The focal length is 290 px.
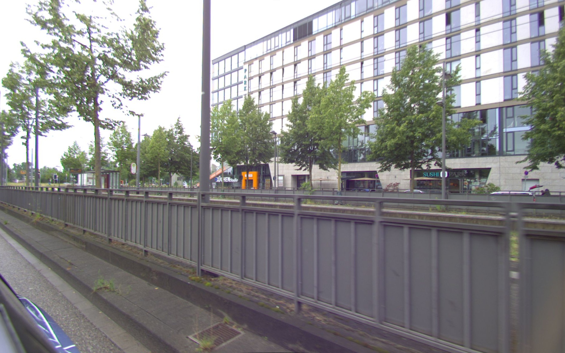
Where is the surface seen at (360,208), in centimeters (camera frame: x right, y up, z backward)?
(386, -149, -1374)

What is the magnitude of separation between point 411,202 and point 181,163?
48.6 metres

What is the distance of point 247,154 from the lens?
35.3 meters

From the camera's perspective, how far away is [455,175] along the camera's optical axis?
3371cm

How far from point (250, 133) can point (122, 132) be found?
15.5 meters

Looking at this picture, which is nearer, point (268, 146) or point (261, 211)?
point (261, 211)

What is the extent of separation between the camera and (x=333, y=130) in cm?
1519

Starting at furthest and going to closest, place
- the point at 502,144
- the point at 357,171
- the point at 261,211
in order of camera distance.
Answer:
1. the point at 357,171
2. the point at 502,144
3. the point at 261,211

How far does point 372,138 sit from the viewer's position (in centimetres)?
2636

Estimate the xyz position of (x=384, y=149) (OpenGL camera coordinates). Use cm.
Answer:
(864, 203, -2382)

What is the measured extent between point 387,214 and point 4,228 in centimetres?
1265

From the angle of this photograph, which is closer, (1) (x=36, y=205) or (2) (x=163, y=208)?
(1) (x=36, y=205)

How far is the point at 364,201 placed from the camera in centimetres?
1518

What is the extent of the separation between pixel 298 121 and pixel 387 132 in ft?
28.8

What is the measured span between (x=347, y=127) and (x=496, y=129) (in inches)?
1022

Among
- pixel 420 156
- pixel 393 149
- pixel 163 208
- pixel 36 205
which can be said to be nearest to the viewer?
pixel 36 205

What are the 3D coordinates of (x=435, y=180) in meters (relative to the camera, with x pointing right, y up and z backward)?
(18.72, -0.52, -34.81)

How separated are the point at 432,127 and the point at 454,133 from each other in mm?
1565

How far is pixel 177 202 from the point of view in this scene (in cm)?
2162

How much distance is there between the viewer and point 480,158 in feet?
105

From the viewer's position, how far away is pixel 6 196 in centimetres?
1379

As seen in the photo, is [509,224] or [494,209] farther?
[494,209]

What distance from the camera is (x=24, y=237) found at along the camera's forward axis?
7.04 metres
